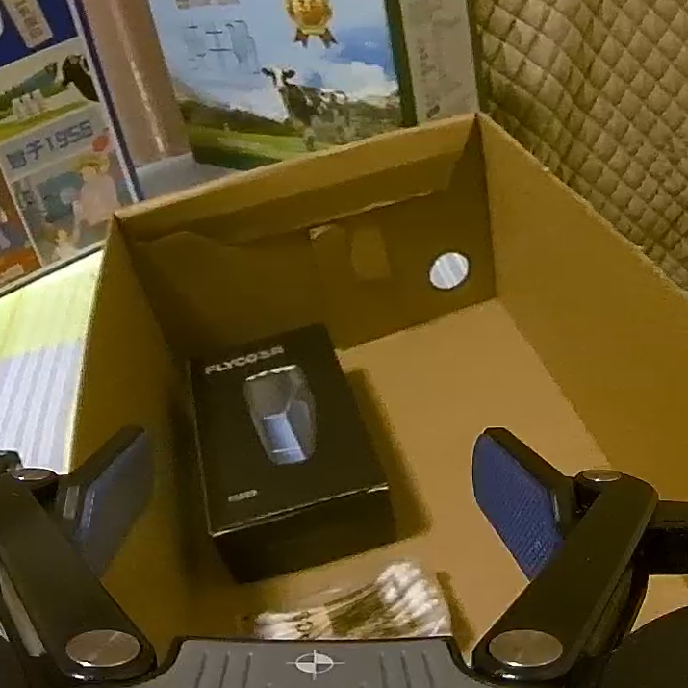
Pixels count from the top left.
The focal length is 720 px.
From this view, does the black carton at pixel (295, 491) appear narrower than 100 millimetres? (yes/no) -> Yes
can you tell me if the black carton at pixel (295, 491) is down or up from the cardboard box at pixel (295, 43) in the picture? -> Down
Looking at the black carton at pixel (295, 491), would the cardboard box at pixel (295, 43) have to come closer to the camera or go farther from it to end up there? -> Closer
